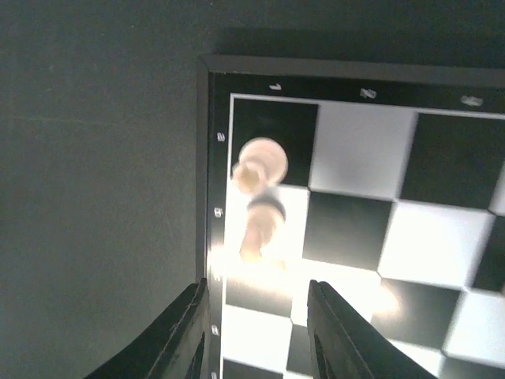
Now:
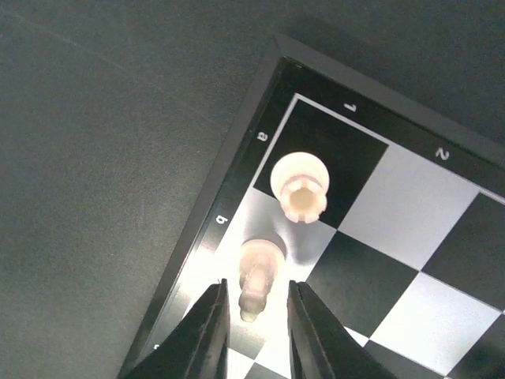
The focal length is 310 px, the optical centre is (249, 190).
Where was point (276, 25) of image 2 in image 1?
[206, 46]
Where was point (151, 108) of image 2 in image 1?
[145, 146]
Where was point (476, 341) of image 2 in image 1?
[481, 249]
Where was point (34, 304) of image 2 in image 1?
[125, 323]
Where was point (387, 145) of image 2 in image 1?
[317, 105]
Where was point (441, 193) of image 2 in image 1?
[384, 127]
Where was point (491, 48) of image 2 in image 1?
out of view
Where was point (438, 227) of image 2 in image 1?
[395, 157]
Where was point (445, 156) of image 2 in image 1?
[372, 94]
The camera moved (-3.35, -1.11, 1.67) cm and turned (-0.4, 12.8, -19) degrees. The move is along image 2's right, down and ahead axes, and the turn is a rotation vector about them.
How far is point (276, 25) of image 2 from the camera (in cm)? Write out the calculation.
In image 1: (206, 46)
Lens distortion: small
With the camera's turn undone = (206, 46) rotated by (0.4, -12.8, 19) degrees = (186, 20)
Parallax in x = 186 - 276 = -90 px
Pixels from centre = 186 - 249 = -63 px
Depth = (focal length * move right - pixels from centre * move ahead) / parallax = (310 * (-3.35) - (-63) * 1.67) / (-90) = (-1038.5 - (-105.21)) / (-90) = -933.29 / (-90) = 10.4 cm
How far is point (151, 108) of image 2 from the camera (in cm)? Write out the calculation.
In image 1: (145, 146)
Lens distortion: small
With the camera's turn undone = (145, 146) rotated by (0.4, -12.8, 19) degrees = (85, 92)
Parallax in x = 85 - 151 = -66 px
Pixels from centre = 85 - 249 = -164 px
Depth = (focal length * move right - pixels from centre * move ahead) / parallax = (310 * (-3.35) - (-164) * 1.67) / (-66) = (-1038.5 - (-273.88)) / (-66) = -764.62 / (-66) = 11.6 cm
